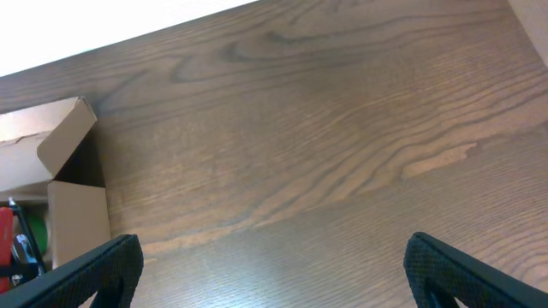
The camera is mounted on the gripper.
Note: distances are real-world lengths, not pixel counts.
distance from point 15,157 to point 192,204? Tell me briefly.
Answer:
approx 11.0 inches
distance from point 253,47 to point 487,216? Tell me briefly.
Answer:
approx 16.7 inches
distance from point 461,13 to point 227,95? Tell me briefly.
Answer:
approx 16.0 inches
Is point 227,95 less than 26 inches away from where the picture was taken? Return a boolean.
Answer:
true
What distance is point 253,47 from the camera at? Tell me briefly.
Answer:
Looks like 17.6 inches.
